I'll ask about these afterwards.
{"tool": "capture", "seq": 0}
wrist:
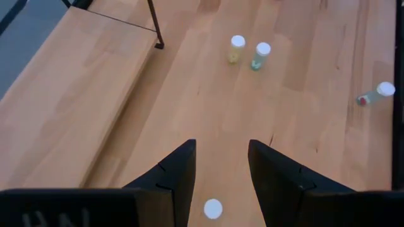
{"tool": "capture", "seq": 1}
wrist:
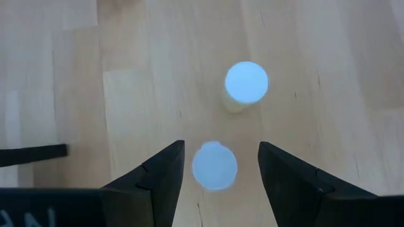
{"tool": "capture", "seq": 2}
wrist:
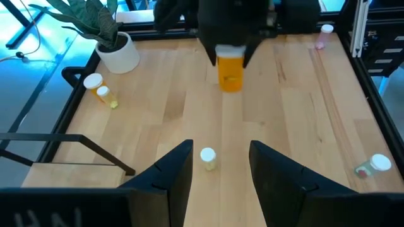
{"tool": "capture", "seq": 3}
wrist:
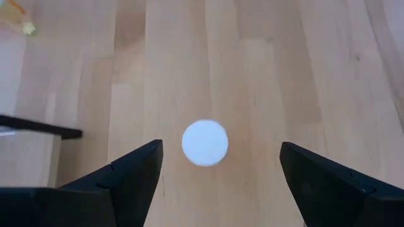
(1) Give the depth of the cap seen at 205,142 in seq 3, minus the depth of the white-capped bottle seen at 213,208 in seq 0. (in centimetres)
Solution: -9.8 cm
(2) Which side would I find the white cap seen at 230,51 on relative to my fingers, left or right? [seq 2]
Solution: Right
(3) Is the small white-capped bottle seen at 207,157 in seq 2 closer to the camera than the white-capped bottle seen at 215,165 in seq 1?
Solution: No
